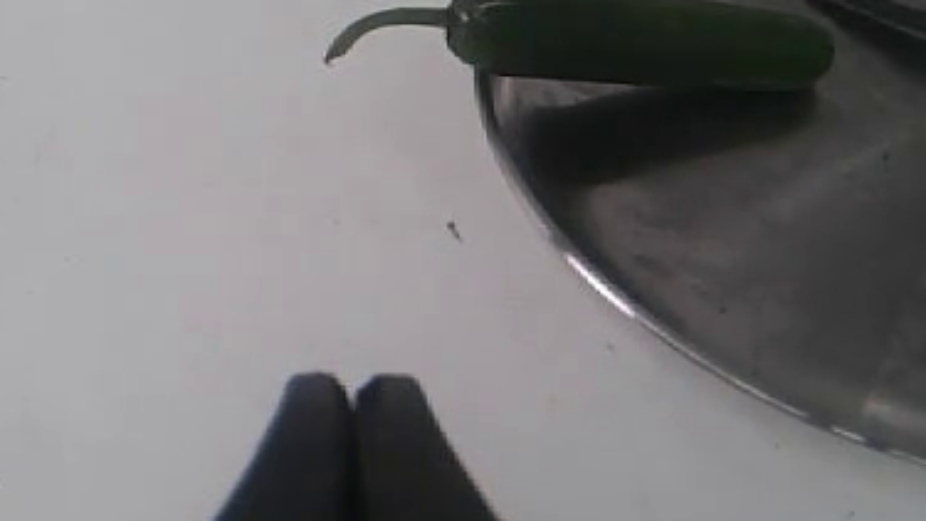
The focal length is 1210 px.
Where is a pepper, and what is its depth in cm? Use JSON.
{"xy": [638, 38], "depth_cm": 32.3}
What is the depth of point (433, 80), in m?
0.35
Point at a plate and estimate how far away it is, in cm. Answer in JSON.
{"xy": [784, 267], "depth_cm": 29.3}
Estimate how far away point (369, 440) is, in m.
0.10
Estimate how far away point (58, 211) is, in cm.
30.8
